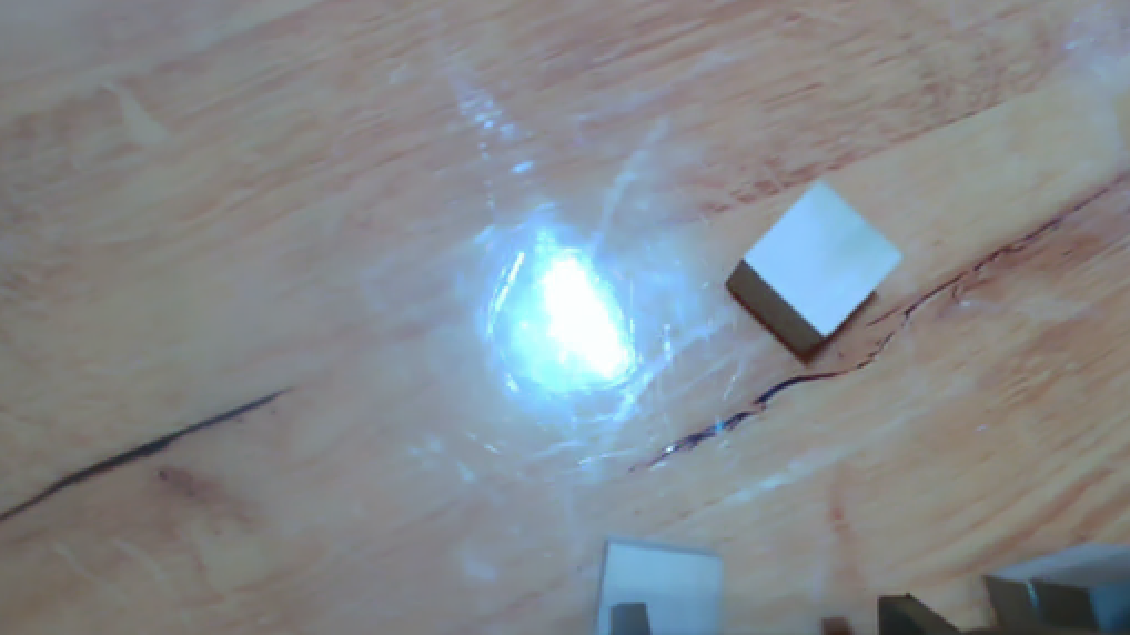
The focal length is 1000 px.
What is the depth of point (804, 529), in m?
0.281
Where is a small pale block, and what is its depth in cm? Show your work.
Pixel: (815, 265)
Edge pixels: (764, 321), (862, 218)
Span in the image = √((862 − 764)² + (321 − 218)²) = 142 px
True span ≈ 3.8 cm
Distance = focal length × true span ÷ span in the image = 1000 × 3.8 ÷ 142 = 26.8 cm
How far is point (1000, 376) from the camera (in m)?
0.285
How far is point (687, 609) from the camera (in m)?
0.249
